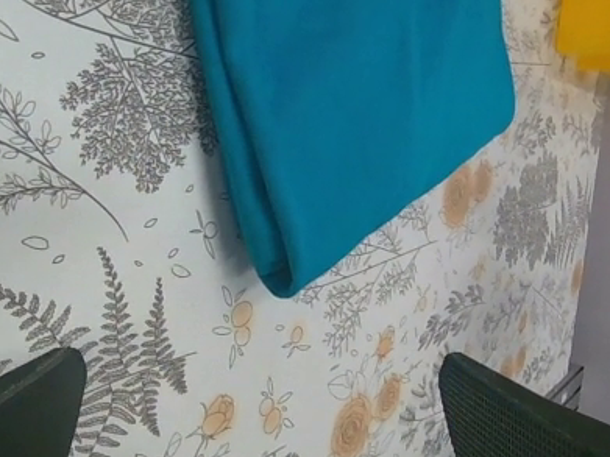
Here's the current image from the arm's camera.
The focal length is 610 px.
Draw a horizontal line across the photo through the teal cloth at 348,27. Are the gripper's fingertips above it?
nope

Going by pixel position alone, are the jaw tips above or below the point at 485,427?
above

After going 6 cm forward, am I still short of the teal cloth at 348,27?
yep

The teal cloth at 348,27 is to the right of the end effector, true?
yep

